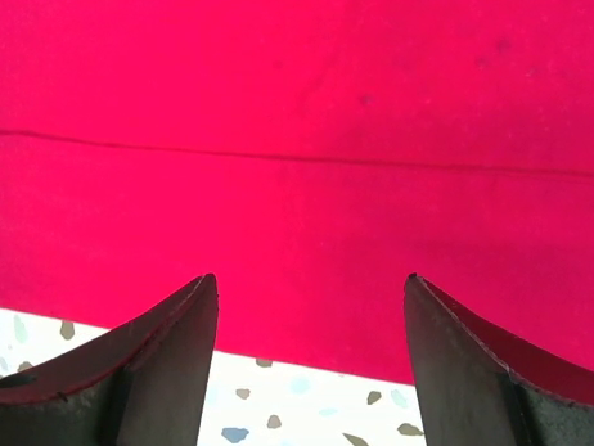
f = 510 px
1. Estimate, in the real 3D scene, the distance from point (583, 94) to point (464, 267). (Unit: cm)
9 cm
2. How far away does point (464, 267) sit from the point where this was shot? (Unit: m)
0.23 m
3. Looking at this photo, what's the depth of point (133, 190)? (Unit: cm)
29 cm
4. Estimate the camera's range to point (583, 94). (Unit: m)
0.20 m
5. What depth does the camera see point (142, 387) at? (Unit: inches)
3 in
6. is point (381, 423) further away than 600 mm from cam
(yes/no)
no
